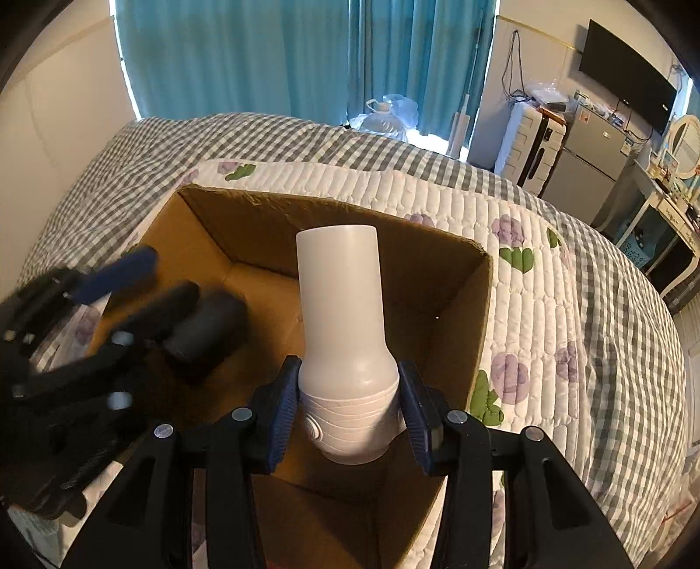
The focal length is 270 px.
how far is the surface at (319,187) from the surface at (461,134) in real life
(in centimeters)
Just about 182.3 centimeters.

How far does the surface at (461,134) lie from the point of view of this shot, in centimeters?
Roughly 156.5 centimeters from the viewpoint.

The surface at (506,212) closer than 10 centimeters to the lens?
No

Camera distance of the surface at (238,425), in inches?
I'd estimate 2.7 inches.

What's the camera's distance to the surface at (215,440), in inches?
The camera is 2.4 inches from the surface at (215,440).

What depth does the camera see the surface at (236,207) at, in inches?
6.6 inches.

